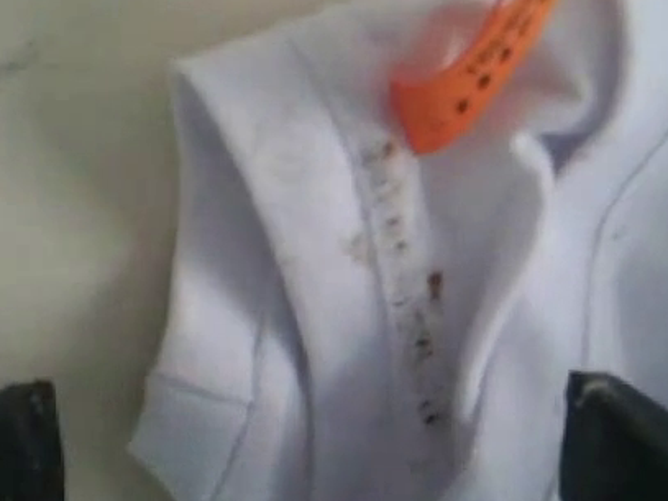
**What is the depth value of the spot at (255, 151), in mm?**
~123 mm

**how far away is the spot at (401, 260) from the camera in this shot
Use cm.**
~13.4 cm

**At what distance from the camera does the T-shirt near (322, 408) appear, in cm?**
~13.5 cm

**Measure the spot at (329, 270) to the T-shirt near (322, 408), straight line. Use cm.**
~2.4 cm

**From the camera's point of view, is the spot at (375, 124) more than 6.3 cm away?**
Yes

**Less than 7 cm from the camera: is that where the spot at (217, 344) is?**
No

